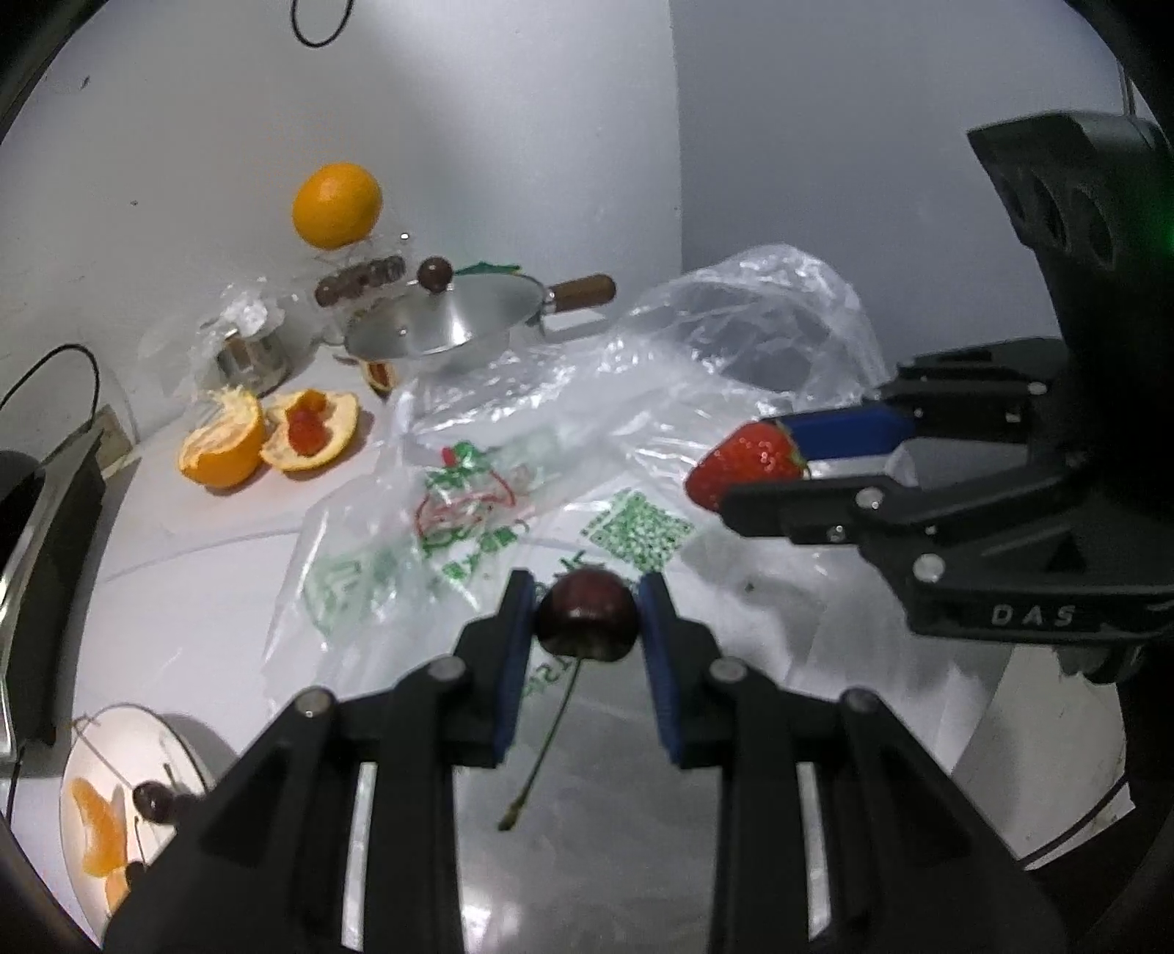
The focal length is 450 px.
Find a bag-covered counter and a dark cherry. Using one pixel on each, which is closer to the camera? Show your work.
Bag-covered counter: pixel (355, 587), depth ≈ 16.8 cm
Dark cherry: pixel (585, 614), depth ≈ 10.7 cm
Compare the depths: 10.7 < 16.8
Answer: dark cherry
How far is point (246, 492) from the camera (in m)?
0.288
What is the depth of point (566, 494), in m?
0.243
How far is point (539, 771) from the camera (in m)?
0.149
